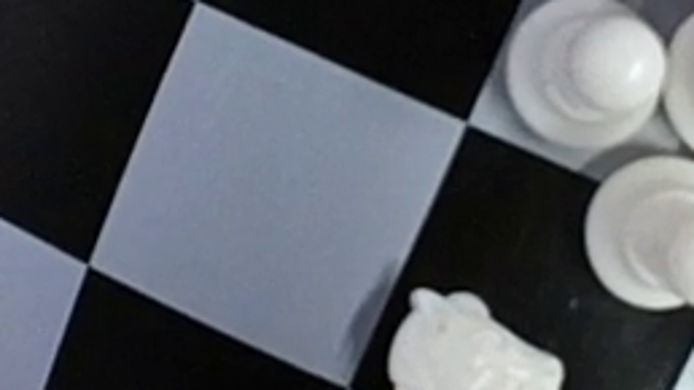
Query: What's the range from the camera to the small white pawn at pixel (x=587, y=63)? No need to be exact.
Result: Maybe 9 centimeters.
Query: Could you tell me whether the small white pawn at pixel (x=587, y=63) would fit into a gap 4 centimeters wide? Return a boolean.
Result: true
